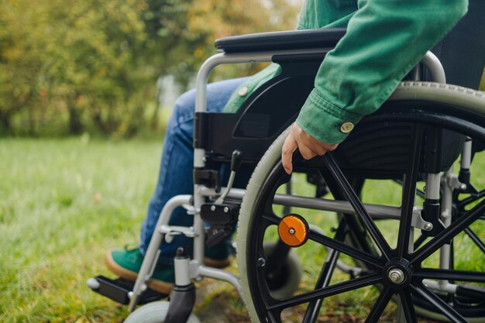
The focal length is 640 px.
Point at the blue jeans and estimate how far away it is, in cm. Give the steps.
Pixel: (180, 166)
Edges: (159, 262), (210, 84)
Size in the image = √((210 - 159)² + (262 - 84)²) = 185 px
Physical size ≈ 37.3 cm
Distance from the camera = focal length · physical size / size in the image = 640 · 37.3 / 185 = 129.0 cm
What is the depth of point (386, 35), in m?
0.91
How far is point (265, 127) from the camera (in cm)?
112.4
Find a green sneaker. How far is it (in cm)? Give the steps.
Pixel: (132, 266)
Edges: (105, 255), (173, 283)
Size in the image = √((173 - 105)² + (283 - 255)²) = 74 px
Physical size ≈ 15.5 cm
Distance from the camera = focal length · physical size / size in the image = 640 · 15.5 / 74 = 134.1 cm
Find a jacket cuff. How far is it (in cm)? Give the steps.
Pixel: (325, 119)
Edges: (301, 109), (351, 130)
Size in the image = √((351 - 301)² + (130 - 109)²) = 54 px
Physical size ≈ 8.0 cm
Distance from the camera = focal length · physical size / size in the image = 640 · 8.0 / 54 = 94.8 cm
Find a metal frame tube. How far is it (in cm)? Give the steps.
Pixel: (154, 248)
Edges: (129, 310), (177, 195)
Size in the image = √((177 - 129)² + (310 - 195)²) = 125 px
Physical size ≈ 24.3 cm
Distance from the camera = focal length · physical size / size in the image = 640 · 24.3 / 125 = 124.4 cm
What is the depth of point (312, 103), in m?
0.95
